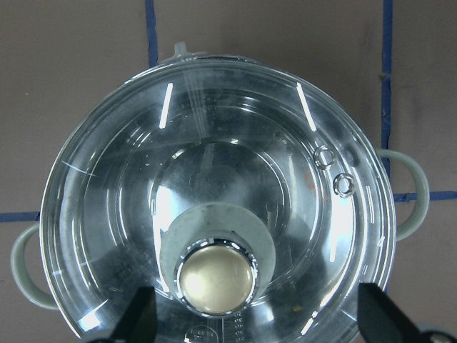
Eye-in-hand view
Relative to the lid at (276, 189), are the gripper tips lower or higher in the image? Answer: Lower.
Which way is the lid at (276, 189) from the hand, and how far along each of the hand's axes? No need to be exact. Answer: Right by 23 mm, up by 36 mm, forward by 96 mm.
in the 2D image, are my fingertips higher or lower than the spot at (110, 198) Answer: Lower.
